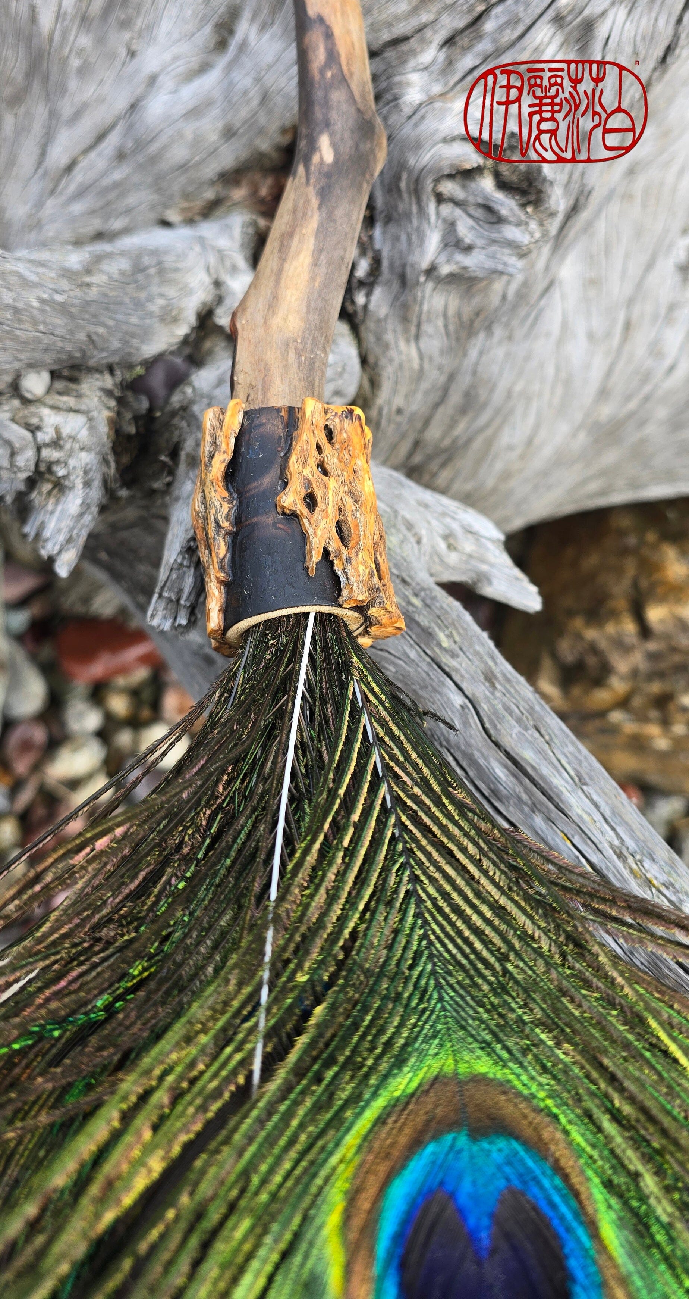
measured distance the dark wooden ferrule at pixel <269, 531> to the spot at pixel <101, 215>	11.4 cm.
nearest pick (the dark wooden ferrule at pixel <269, 531>, the spot at pixel <13, 407>)	The dark wooden ferrule at pixel <269, 531>.
the spot at pixel <101, 215> camera range	24.5 cm.
the spot at pixel <85, 927> camera depth	15.0 cm.
viewer distance to the spot at pixel <167, 910>	15.1 cm.
